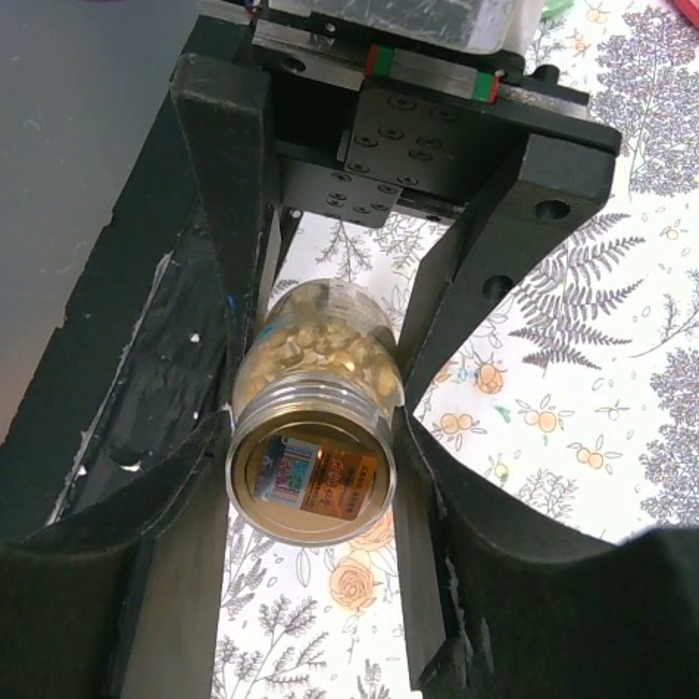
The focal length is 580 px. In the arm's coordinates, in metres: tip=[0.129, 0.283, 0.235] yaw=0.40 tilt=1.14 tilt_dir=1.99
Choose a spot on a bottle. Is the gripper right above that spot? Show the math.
Bottle: at (318, 383)
Where the gripper would land: (315, 426)
Gap right in the picture ≈ 0.001 m
Gap up in the picture ≈ 0.008 m
Picture right, in the arm's axes = (cos(yaw), sin(yaw)) = (cos(0.40), sin(0.40)) = (0.921, 0.389)
Picture up, in the arm's axes = (-sin(yaw), cos(yaw)) = (-0.389, 0.921)
Move = gap right × picture right + gap up × picture up = 0.001 × (0.921, 0.389) + 0.008 × (-0.389, 0.921) = (-0.002, 0.008) m
Target = tip + move = (0.129, 0.283) + (-0.002, 0.008) = (0.127, 0.291) m
Length of the move = √((-0.002)² + 0.008²) = 0.008 m
Lined up (within 0.02 m)? 0.008 < 0.02, so yes
